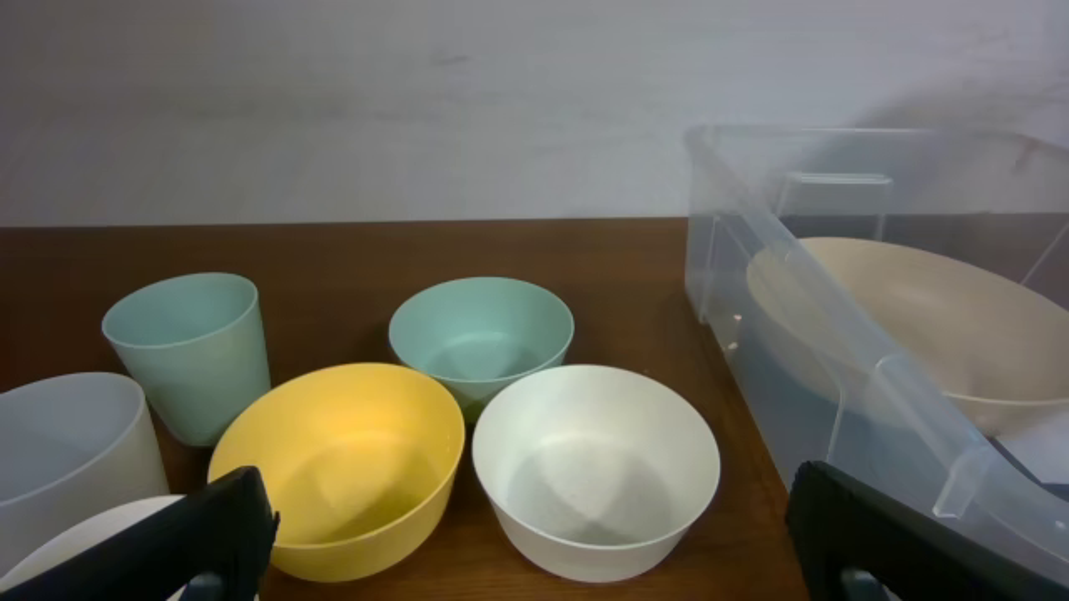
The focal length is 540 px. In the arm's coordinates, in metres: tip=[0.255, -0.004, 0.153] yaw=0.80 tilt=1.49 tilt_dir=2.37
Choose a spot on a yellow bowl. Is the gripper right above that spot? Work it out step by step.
Yellow bowl: pixel (351, 434)
Spot straight below the gripper: below the picture
Error right in the picture ≈ -0.107 m
Error up in the picture ≈ 0.171 m
Picture right, in the arm's axes = (cos(yaw), sin(yaw)) = (cos(0.80), sin(0.80)) = (0.697, 0.717)
Picture up, in the arm's axes = (-sin(yaw), cos(yaw)) = (-0.717, 0.697)
Move = error right · picture right + error up · picture up = -0.107 · (0.697, 0.717) + 0.171 · (-0.717, 0.697) = (-0.197, 0.042) m
Goal = tip + move = (0.255, -0.004) + (-0.197, 0.042) = (0.058, 0.038) m
Length of the move = √((-0.197)² + 0.042²) = 0.201 m
Lined up (within 0.02 m)? 0.201 ≥ 0.02, so no
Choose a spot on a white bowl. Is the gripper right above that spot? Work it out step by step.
White bowl: pixel (595, 453)
Spot straight below the gripper: below the picture
Error right in the picture ≈ 0.037 m
Error up in the picture ≈ 0.163 m
Picture right, in the arm's axes = (cos(yaw), sin(yaw)) = (cos(0.80), sin(0.80)) = (0.697, 0.717)
Picture up, in the arm's axes = (-sin(yaw), cos(yaw)) = (-0.717, 0.697)
Move = error right · picture right + error up · picture up = 0.037 · (0.697, 0.717) + 0.163 · (-0.717, 0.697) = (-0.091, 0.140) m
Goal = tip + move = (0.255, -0.004) + (-0.091, 0.140) = (0.164, 0.136) m
Length of the move = √((-0.091)² + 0.140²) = 0.167 m
Lined up (within 0.02 m)? 0.167 ≥ 0.02, so no
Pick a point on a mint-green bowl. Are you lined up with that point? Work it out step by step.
Mint-green bowl: pixel (480, 331)
Spot straight below the gripper: below the picture
Error right in the picture ≈ -0.041 m
Error up in the picture ≈ 0.281 m
Picture right, in the arm's axes = (cos(yaw), sin(yaw)) = (cos(0.80), sin(0.80)) = (0.697, 0.717)
Picture up, in the arm's axes = (-sin(yaw), cos(yaw)) = (-0.717, 0.697)
Move = error right · picture right + error up · picture up = -0.041 · (0.697, 0.717) + 0.281 · (-0.717, 0.697) = (-0.230, 0.166) m
Goal = tip + move = (0.255, -0.004) + (-0.230, 0.166) = (0.025, 0.162) m
Length of the move = √((-0.230)² + 0.166²) = 0.284 m
Lined up (within 0.02 m)? 0.284 ≥ 0.02, so no
